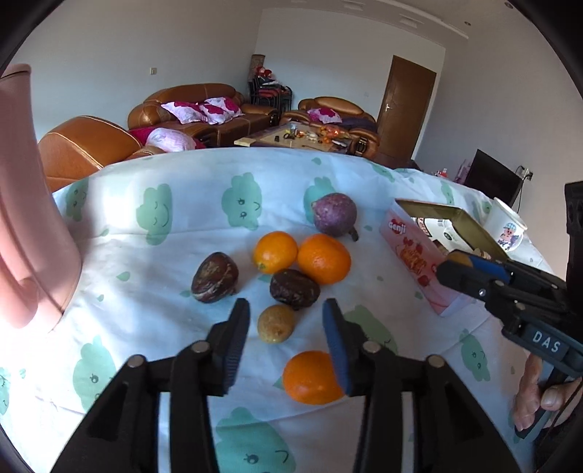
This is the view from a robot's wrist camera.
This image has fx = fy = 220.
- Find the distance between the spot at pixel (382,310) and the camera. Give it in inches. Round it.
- 7 in
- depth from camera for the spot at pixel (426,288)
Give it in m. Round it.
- 0.20 m
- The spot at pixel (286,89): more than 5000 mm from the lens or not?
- No
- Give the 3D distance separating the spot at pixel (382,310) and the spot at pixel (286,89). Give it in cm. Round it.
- 434 cm
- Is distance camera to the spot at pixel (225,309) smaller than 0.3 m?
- Yes
